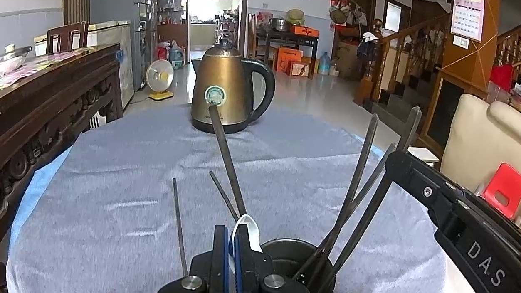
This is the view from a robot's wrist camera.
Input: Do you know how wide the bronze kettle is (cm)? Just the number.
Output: 20.0
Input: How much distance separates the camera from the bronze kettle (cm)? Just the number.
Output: 58.9
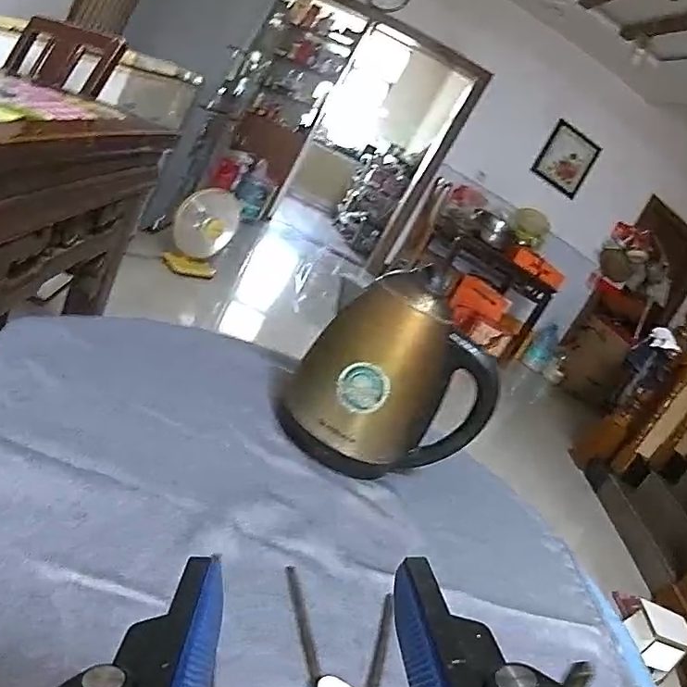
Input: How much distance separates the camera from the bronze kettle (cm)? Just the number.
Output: 57.7
